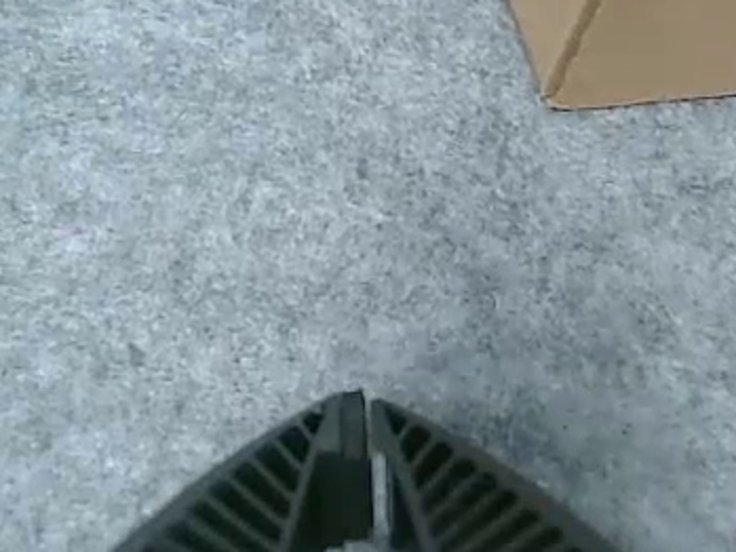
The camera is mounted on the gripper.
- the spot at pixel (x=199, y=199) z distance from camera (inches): 8.1
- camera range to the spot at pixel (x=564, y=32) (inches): 8.4
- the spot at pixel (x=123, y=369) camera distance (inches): 7.4
